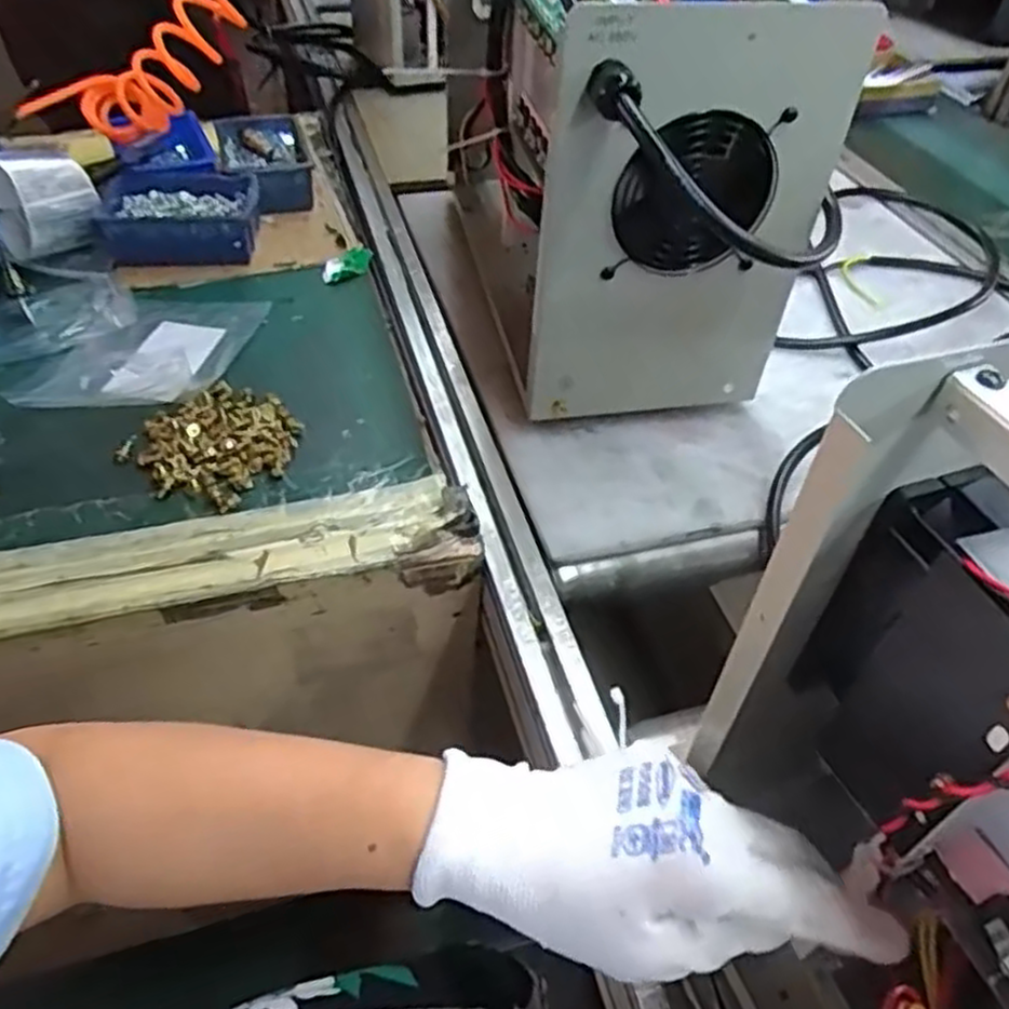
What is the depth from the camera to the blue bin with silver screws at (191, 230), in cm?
80.3
